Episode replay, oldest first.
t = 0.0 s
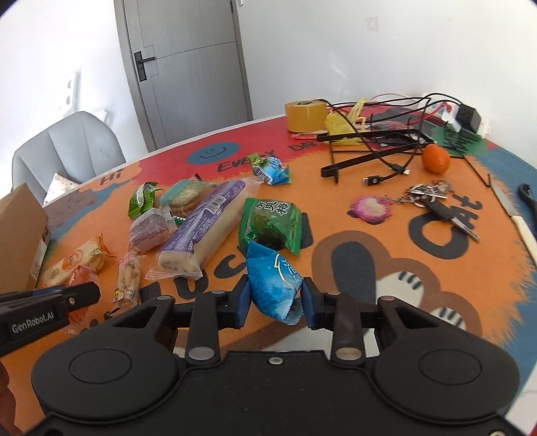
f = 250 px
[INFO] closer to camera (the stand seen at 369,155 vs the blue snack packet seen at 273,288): the blue snack packet
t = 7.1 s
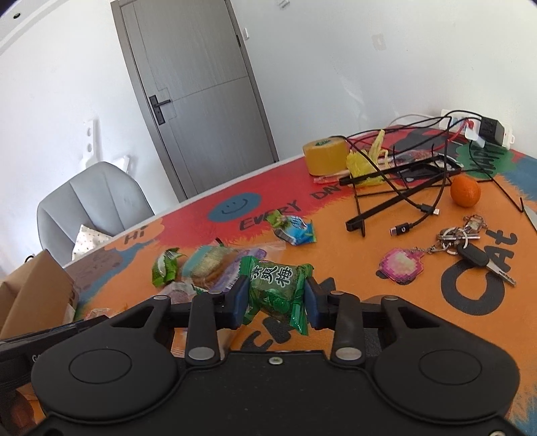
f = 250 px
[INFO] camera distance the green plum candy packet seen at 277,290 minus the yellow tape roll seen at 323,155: -0.286 metres
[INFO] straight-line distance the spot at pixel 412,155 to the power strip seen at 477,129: 0.167 metres
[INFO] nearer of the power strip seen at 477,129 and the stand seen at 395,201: the stand
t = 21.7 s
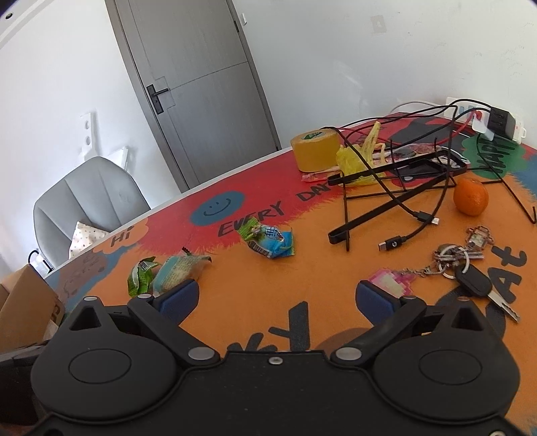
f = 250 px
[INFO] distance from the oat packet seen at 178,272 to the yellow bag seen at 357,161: 0.258 metres
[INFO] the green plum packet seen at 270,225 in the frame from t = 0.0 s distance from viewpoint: 0.198 metres
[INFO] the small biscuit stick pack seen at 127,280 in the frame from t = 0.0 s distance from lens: 0.177 metres
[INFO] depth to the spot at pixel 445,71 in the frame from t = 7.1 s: 0.420 metres
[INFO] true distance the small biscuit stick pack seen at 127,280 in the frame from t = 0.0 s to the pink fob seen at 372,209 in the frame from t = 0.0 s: 0.235 metres
